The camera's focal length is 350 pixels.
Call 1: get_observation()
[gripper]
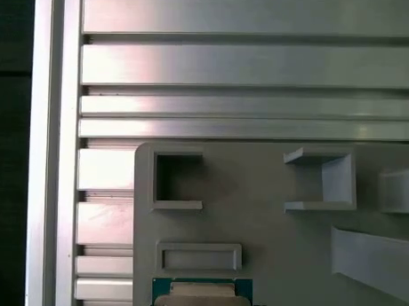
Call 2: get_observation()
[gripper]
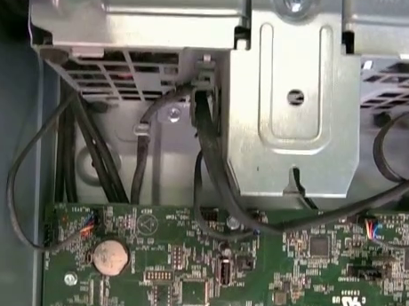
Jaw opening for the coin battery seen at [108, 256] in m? About 0.020 m
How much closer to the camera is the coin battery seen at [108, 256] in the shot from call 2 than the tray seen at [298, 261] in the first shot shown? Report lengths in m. 0.049 m
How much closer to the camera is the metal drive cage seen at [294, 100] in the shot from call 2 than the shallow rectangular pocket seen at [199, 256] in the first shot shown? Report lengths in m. 0.115 m
